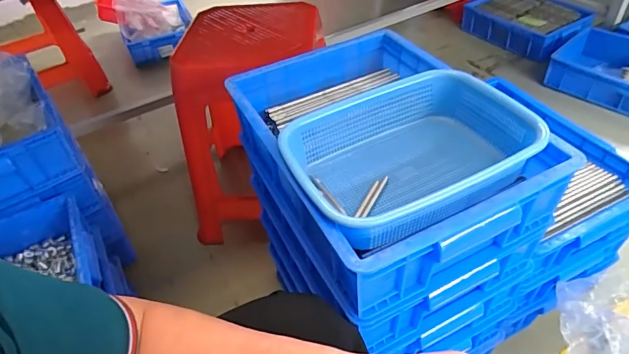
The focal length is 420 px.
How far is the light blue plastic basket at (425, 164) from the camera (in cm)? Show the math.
Edges: (309, 199), (517, 102)
True size ≈ 28.4 cm
Apparent size = sqrt((517 - 309)^2 + (199 - 102)^2) = 230 px
Distance from the camera = focal length * true size / apparent size = 420 * 28.4 / 230 = 51.9 cm
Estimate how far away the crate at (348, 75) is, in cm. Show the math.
Edges: (364, 35), (364, 316)
True size ≈ 39.5 cm
Apparent size = 316 - 35 = 281 px
Distance from the camera = focal length * true size / apparent size = 420 * 39.5 / 281 = 59.0 cm
